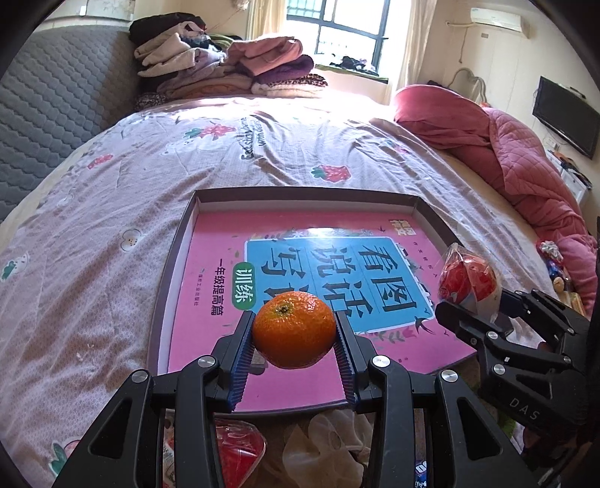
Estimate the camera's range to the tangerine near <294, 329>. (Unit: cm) approximately 9.6 cm
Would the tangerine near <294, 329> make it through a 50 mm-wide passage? yes
